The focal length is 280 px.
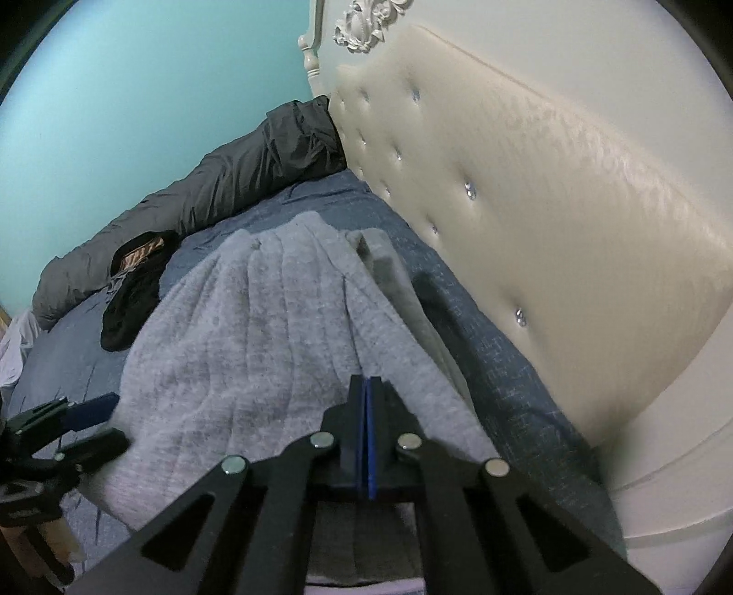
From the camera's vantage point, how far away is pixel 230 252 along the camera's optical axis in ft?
0.655

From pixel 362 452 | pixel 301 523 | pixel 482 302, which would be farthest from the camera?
pixel 482 302

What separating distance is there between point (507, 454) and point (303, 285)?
20.6 centimetres

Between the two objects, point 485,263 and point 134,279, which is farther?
point 134,279

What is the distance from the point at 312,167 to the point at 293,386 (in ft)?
2.636

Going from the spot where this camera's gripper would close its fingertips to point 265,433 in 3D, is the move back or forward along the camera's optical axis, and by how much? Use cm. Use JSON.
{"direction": "back", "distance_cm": 2.4}

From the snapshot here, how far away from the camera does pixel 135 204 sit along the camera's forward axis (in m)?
0.890

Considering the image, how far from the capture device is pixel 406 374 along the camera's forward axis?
12.0 cm

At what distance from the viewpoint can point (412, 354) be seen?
127mm

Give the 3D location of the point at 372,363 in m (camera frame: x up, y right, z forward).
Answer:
(-0.023, 0.004, 0.126)

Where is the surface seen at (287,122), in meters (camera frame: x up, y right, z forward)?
(0.587, -0.240, 0.694)

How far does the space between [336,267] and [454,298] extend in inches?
8.54

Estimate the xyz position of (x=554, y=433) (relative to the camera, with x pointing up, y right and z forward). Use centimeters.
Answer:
(-10.6, 16.6, 18.8)

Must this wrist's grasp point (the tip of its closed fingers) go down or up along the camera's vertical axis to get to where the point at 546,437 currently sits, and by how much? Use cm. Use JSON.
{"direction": "down", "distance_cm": 7.2}

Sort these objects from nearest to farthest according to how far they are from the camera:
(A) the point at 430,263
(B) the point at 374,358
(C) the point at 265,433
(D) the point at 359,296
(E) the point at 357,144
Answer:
(C) the point at 265,433 < (B) the point at 374,358 < (D) the point at 359,296 < (A) the point at 430,263 < (E) the point at 357,144

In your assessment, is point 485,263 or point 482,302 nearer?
point 485,263

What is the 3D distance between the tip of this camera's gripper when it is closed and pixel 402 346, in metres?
0.027

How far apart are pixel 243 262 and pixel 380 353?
12.0 cm

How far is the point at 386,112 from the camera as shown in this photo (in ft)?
1.149

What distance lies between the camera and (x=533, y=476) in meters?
0.170

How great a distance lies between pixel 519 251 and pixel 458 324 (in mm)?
120

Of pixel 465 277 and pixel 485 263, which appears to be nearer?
pixel 485 263

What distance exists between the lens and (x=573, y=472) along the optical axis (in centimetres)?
16.1

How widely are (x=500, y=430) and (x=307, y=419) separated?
0.589ft

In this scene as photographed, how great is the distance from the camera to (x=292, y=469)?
65mm

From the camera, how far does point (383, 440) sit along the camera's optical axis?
0.081 metres

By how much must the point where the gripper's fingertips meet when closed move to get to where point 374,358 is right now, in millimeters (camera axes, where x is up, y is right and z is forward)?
(16, 3, -2)
